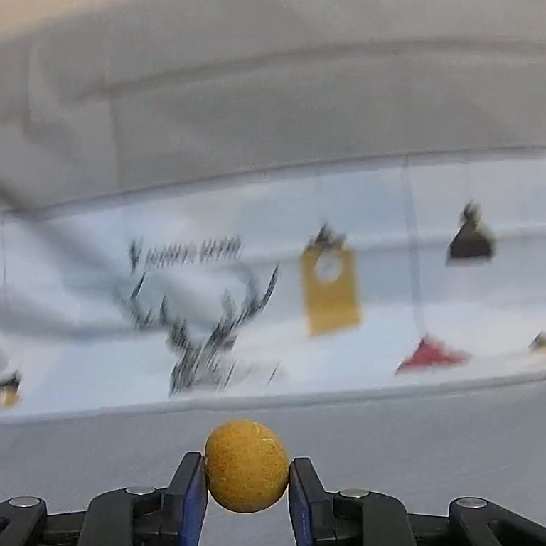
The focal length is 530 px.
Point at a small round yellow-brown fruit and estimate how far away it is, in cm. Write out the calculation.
Position in the image: (247, 465)
Edge pixels: (247, 420), (247, 512)
Apparent span = 512 − 420 = 92 px
Actual span ≈ 2.5 cm
Distance = focal length × actual span / apparent span = 530 × 2.5 / 92 = 14.4 cm
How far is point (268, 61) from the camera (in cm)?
52.8
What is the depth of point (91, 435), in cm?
49.9
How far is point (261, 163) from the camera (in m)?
0.56
